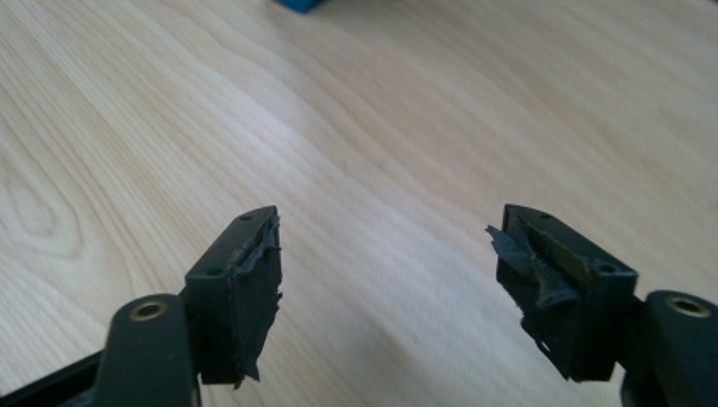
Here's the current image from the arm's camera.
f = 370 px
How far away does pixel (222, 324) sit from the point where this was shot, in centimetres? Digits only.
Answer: 6.7
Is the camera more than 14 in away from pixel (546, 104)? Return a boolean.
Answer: False
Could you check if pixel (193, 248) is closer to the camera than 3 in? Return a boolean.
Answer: False
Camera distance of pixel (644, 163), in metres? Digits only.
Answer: 0.209
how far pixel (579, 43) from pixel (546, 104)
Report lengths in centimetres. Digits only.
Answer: 7.6
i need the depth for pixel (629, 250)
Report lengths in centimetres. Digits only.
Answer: 17.9
